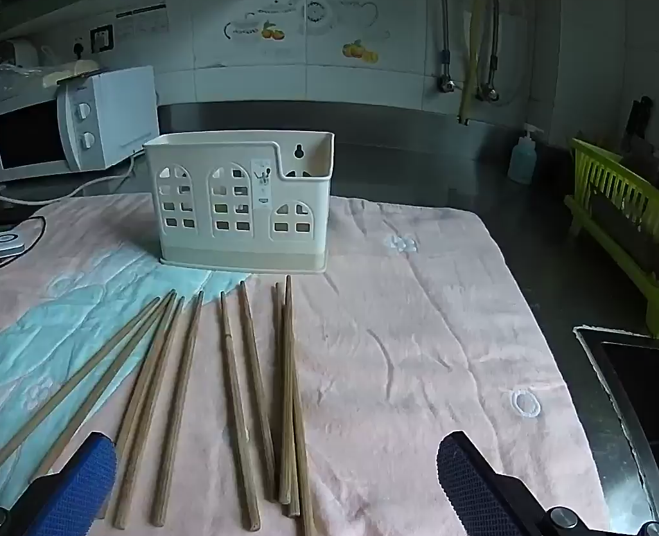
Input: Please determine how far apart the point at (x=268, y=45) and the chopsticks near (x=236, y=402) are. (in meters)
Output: That's roughly 1.048 m.
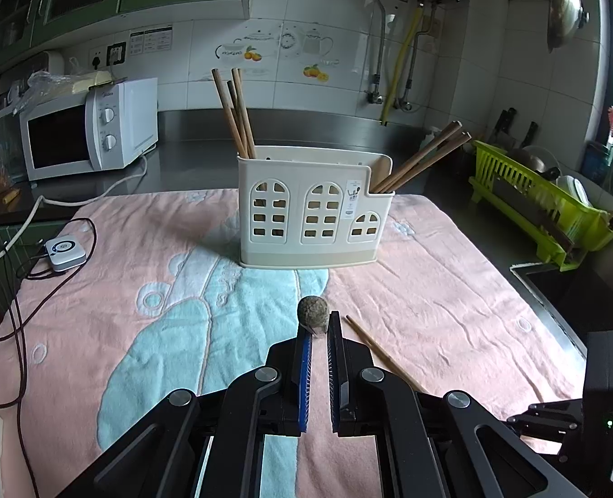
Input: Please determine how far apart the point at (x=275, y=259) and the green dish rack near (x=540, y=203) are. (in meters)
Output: That's roughly 0.629 m.
